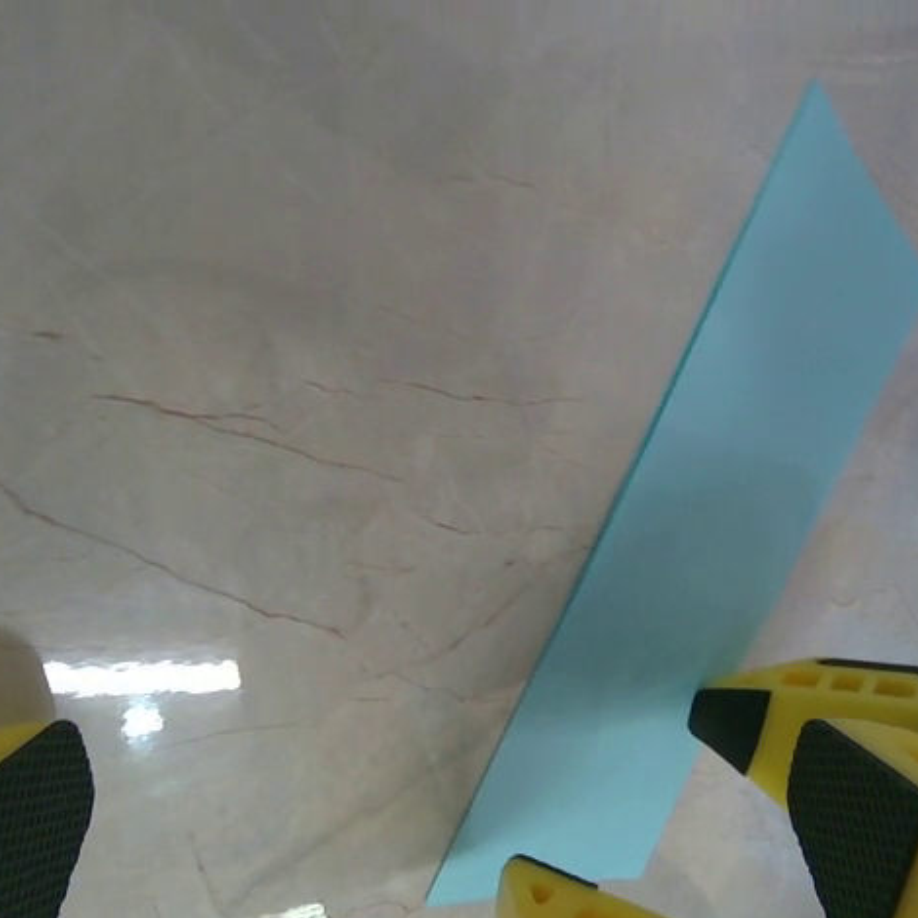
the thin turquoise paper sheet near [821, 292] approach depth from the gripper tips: 12.7 cm
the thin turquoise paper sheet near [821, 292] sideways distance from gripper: 10.0 cm right
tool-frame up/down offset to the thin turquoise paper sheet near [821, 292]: 2.8 cm up
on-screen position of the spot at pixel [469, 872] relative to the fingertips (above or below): below
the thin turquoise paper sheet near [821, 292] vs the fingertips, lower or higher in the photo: higher
